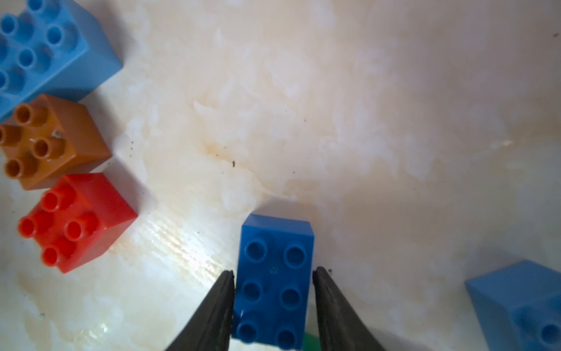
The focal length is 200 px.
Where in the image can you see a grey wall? I'd need a view that shows the grey wall, and this one doesn't.
